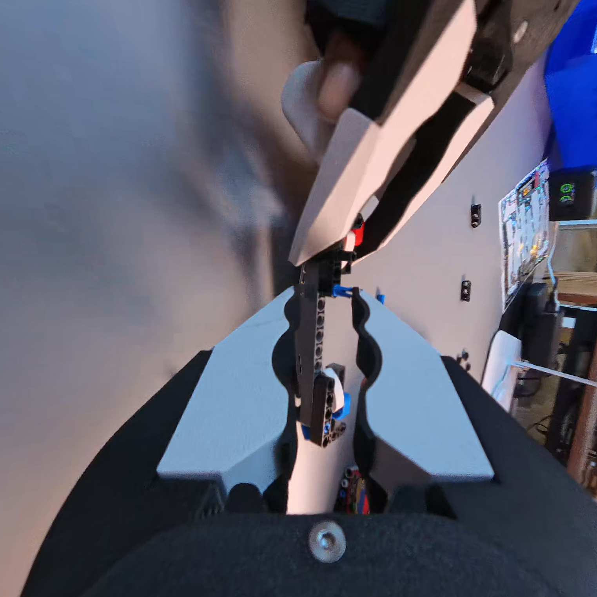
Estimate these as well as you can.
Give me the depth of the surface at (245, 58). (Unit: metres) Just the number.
0.153
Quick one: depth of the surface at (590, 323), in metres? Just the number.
1.366
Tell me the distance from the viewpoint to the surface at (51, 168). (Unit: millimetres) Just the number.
116
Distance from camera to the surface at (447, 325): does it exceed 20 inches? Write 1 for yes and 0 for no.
0
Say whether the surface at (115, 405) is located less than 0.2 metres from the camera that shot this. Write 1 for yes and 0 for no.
1
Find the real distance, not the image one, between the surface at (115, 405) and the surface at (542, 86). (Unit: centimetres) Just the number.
57.8
